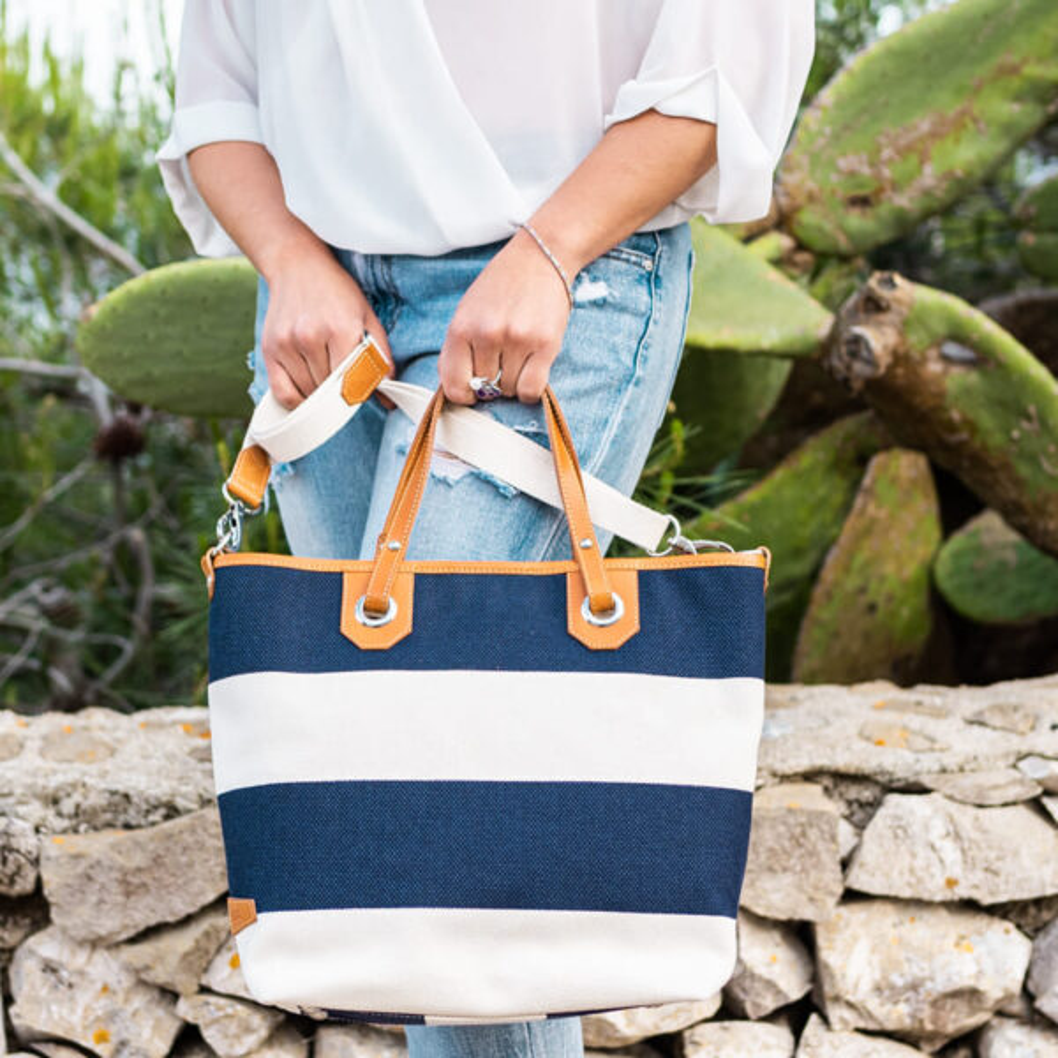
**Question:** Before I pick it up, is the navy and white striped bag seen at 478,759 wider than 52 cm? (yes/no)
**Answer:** no

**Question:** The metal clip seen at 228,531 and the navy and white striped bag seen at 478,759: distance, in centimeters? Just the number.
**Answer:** 32

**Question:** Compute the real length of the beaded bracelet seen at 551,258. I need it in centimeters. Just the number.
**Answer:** 6

